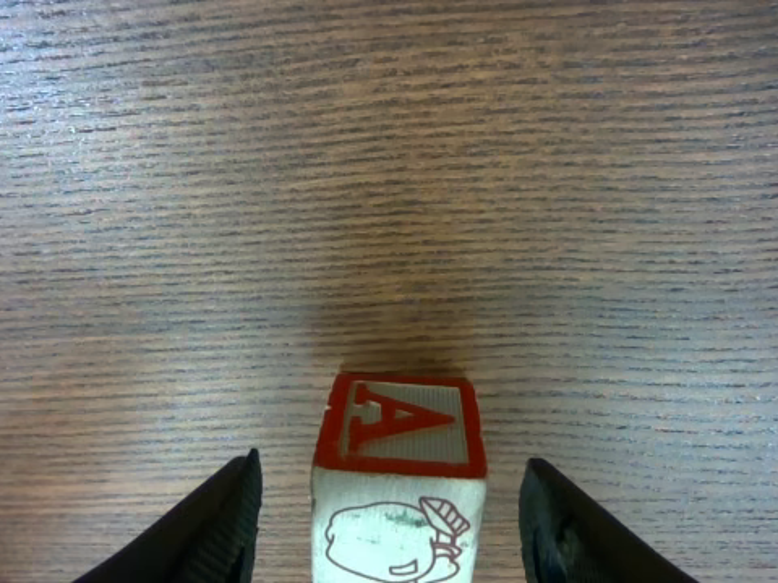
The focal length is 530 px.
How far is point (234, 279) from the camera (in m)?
0.106
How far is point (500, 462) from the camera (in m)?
0.122
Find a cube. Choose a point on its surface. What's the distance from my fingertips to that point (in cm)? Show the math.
Where the fingertips would meet: pixel (389, 483), depth ~ 9.5 cm
Cube: pixel (401, 454), depth ~ 8.7 cm
Forward = object depth - fingertip depth = 8.7 - 9.5 = -0.8 cm
Right of the fingertips ~ 0.2 cm
Down from the fingertips ~ -0.8 cm
Total distance = sqrt(forward**2 + right**2 + down**2) = sqrt((-0.8)**2 + 0.2**2 + (-0.8)**2) = 1.1 cm
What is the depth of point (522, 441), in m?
0.119
